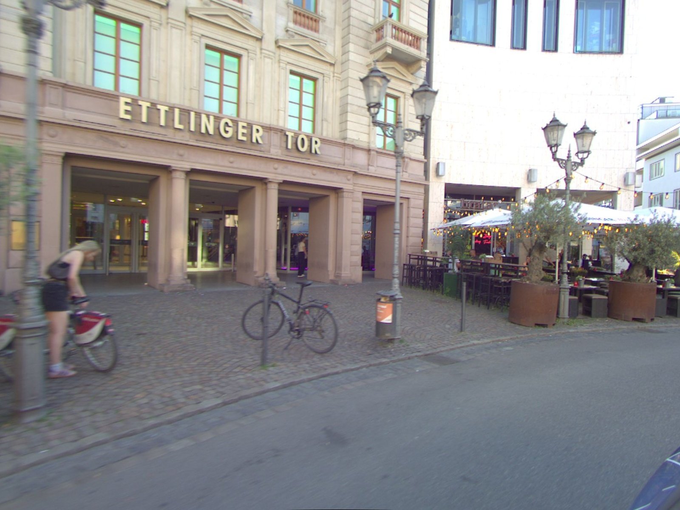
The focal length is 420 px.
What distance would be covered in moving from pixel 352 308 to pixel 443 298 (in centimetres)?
352

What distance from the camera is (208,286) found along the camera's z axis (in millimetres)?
12790

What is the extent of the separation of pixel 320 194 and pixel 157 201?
18.6ft

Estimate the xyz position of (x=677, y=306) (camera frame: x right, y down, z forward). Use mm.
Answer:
(8687, 1276, 10856)

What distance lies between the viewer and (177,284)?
11457mm

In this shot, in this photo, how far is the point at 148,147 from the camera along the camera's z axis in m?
11.0

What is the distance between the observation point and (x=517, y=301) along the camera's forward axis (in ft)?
30.1

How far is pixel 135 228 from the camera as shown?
17.3 m

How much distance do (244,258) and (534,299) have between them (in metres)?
9.08

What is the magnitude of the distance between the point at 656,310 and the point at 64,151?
566 inches

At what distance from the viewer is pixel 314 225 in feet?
52.7

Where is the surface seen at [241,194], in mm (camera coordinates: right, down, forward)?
(-3361, -1982, 14384)

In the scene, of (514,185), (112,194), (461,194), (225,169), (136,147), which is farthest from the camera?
(461,194)

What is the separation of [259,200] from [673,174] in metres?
41.3

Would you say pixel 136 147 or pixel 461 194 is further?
pixel 461 194

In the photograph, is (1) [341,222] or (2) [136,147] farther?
(1) [341,222]

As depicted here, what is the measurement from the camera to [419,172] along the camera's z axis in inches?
680

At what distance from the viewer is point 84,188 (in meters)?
15.2

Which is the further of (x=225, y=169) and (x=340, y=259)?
(x=340, y=259)

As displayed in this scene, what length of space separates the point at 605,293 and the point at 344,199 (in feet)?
27.4

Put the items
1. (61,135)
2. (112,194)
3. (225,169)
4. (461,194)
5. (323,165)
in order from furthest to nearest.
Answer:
(461,194), (112,194), (323,165), (225,169), (61,135)

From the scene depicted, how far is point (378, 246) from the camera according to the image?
719 inches

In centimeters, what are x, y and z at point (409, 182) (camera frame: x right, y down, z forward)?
(279, -280, 1690)
